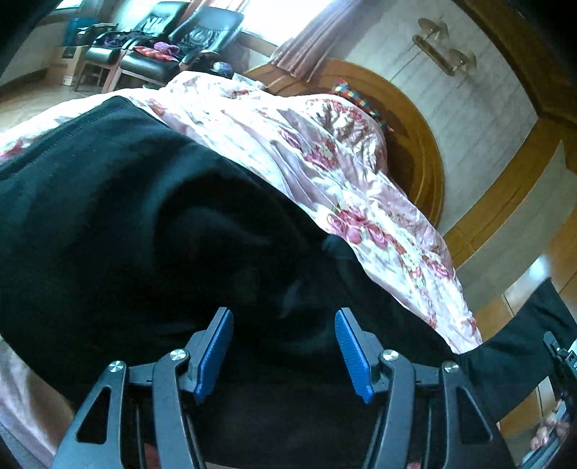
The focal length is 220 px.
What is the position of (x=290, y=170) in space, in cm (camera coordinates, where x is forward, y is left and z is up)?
(35.0, -1.0, 13.5)

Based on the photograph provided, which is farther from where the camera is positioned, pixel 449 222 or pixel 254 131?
pixel 449 222

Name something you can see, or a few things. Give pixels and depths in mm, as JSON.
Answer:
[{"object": "pink floral quilt", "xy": [325, 159], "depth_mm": 581}, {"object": "black pants", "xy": [137, 231], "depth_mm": 104}, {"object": "curved wooden headboard", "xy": [415, 130], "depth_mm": 1418}]

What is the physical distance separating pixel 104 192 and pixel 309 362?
172 millimetres

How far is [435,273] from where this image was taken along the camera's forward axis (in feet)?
1.819

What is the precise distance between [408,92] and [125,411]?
2.133 m

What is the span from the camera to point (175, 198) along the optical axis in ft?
0.413

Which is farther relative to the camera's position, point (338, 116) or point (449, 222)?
point (449, 222)

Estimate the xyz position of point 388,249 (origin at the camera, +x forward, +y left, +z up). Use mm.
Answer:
(445, -225, 5)

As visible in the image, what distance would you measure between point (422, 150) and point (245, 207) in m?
1.996

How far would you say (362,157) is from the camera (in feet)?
3.799

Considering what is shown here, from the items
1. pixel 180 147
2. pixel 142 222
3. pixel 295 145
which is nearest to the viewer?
pixel 142 222

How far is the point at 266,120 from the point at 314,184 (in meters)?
0.209

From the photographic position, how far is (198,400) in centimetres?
6.1

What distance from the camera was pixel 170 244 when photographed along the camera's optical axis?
117mm

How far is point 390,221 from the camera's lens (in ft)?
1.888

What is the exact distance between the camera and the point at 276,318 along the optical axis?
148mm

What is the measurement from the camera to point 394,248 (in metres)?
0.463
